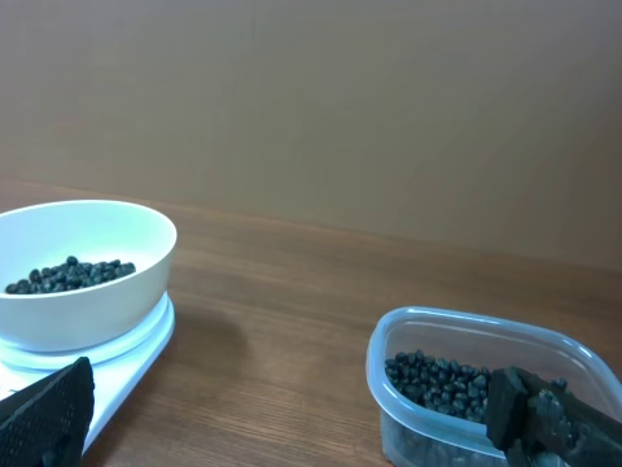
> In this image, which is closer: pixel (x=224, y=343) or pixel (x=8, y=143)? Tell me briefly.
Pixel (x=224, y=343) is in front.
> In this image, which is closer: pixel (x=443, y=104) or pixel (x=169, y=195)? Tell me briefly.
Pixel (x=443, y=104) is in front.
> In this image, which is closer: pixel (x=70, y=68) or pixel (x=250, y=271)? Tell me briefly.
Pixel (x=250, y=271) is in front.
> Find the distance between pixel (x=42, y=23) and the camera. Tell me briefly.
60 centimeters.
